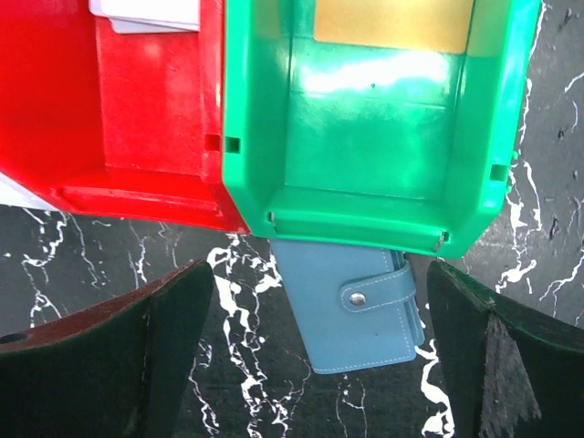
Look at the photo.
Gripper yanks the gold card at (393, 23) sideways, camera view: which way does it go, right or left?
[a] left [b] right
[a] left

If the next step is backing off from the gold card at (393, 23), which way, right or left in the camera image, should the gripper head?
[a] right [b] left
[b] left

